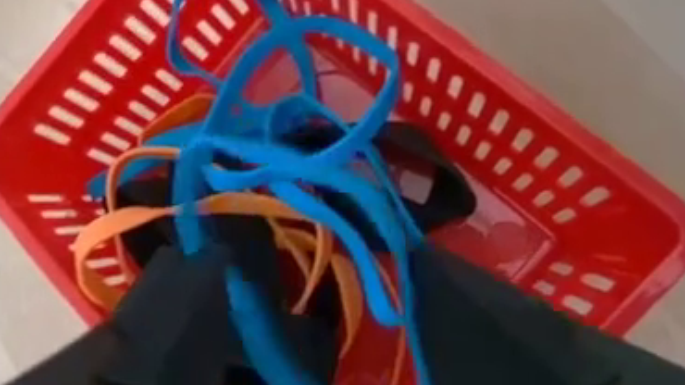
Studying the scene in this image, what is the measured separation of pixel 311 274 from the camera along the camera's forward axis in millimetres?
161

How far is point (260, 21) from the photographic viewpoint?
209 millimetres

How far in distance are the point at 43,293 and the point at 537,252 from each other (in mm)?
171

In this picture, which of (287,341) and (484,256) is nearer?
(287,341)

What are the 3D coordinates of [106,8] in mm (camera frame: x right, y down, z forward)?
(-67, -53, 163)

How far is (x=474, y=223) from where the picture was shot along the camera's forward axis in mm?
191

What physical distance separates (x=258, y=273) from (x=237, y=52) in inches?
3.45

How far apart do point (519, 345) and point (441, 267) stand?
0.078ft

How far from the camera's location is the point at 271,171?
0.15 meters

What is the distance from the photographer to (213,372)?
3.54 inches

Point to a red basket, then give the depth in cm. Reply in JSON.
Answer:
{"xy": [550, 189], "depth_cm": 16.8}

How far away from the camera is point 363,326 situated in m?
0.19

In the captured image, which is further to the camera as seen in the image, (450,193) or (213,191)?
(450,193)

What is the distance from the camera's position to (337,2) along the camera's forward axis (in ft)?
0.56

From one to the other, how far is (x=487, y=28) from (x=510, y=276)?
8.0cm

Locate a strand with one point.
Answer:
(243, 308)

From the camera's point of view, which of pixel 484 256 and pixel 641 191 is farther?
pixel 484 256

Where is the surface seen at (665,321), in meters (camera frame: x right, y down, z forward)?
(0.091, 0.036, 0.183)

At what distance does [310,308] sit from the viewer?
0.539 ft
